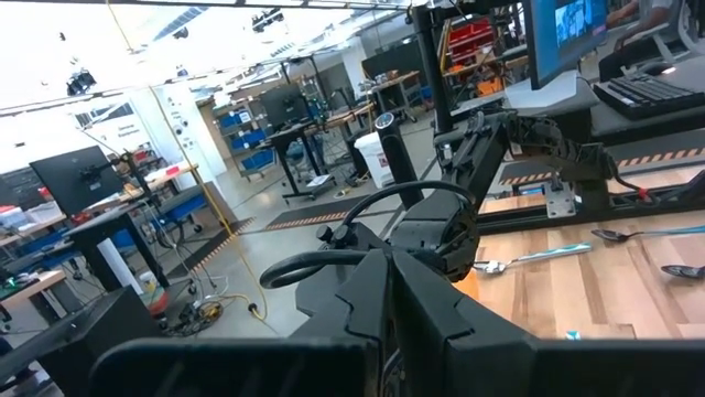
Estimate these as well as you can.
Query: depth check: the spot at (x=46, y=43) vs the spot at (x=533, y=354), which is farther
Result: My answer is the spot at (x=46, y=43).
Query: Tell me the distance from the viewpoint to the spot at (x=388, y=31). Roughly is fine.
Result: Depth: 5.8 metres.
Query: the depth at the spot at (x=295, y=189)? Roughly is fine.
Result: It's roughly 5.0 metres from the lens.
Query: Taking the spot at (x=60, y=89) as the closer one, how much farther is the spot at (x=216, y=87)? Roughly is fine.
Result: Around 1.1 metres deeper.
